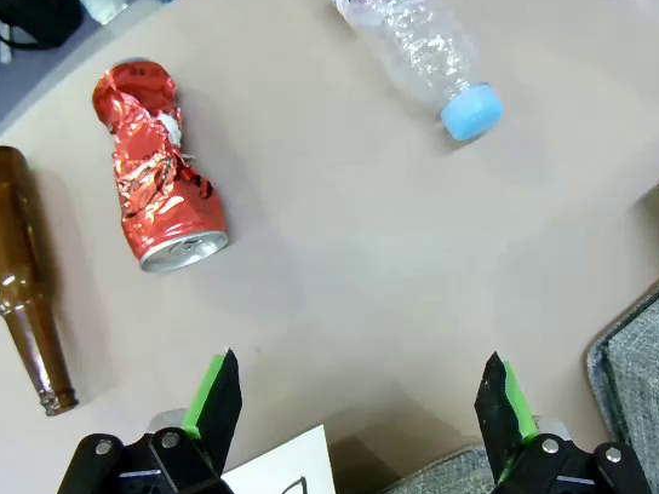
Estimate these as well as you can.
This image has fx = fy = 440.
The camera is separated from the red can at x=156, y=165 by 8.8 inches.
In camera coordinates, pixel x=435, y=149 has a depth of 9.7 inches.
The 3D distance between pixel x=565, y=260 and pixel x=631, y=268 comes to 1.8 inches.
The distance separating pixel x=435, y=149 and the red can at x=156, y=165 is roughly 6.2 inches.
